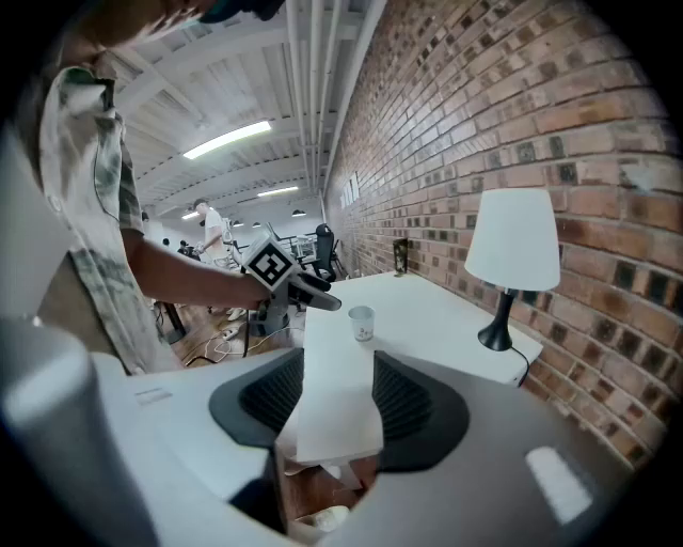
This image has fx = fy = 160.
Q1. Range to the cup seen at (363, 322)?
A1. Its depth is about 427 millimeters.

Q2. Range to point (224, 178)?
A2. Its depth is about 3509 millimeters.

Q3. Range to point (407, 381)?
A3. Its depth is about 63 millimeters.

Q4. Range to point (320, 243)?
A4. Its depth is about 2304 millimeters.

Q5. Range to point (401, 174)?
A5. Its depth is about 813 millimeters.

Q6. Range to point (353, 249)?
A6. Its depth is about 2467 millimeters.

